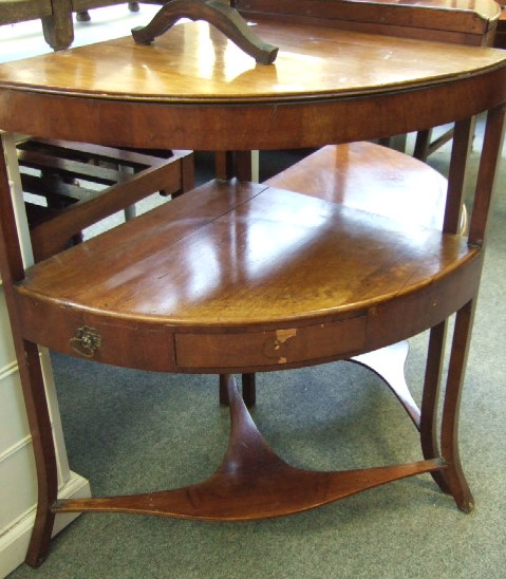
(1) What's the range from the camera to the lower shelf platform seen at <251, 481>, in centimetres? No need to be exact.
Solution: The z-distance from the camera to the lower shelf platform seen at <251, 481> is 161 centimetres.
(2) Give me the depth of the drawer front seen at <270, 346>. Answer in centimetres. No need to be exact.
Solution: Relative to the camera, the drawer front seen at <270, 346> sits at a depth of 130 centimetres.
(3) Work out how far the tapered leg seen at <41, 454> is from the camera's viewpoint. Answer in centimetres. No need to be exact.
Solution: The distance between the lens and the tapered leg seen at <41, 454> is 152 centimetres.
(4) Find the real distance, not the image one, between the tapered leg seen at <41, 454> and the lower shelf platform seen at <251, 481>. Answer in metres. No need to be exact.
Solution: The distance from the tapered leg seen at <41, 454> to the lower shelf platform seen at <251, 481> is 0.32 metres.
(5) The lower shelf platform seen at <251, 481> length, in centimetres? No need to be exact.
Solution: The estimated length of the lower shelf platform seen at <251, 481> is 58 centimetres.
